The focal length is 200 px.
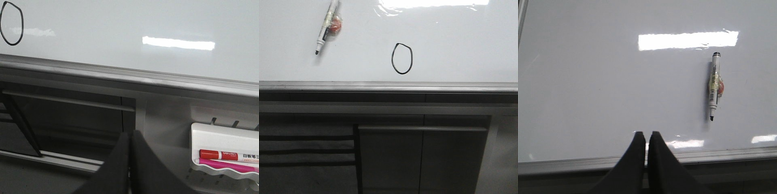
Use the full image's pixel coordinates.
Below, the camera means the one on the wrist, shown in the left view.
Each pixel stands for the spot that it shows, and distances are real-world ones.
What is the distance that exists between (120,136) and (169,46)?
195 mm

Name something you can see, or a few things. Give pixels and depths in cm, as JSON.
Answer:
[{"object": "white tray", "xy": [224, 155], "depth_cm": 34.9}]

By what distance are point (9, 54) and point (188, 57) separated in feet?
0.899

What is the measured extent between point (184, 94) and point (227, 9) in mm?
119

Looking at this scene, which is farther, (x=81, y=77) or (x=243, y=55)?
(x=81, y=77)

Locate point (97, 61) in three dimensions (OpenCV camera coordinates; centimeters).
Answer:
(-4.9, -4.7, 29.3)

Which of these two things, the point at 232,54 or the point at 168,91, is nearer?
the point at 232,54

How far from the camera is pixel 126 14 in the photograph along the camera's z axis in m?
0.268

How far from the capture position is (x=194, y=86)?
27.4 centimetres

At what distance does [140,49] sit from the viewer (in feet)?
0.911

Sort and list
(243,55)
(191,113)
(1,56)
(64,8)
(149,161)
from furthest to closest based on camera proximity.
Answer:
(191,113) > (1,56) > (64,8) > (243,55) > (149,161)

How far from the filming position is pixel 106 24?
276 mm

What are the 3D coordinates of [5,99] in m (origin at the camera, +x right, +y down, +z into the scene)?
(-0.280, 0.014, 0.445)

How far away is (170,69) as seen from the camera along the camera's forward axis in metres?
0.277

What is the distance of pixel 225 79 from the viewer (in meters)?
0.270

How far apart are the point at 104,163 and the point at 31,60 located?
0.282m

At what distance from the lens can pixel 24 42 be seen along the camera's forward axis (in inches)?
12.08

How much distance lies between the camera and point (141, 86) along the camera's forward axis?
29.1 centimetres
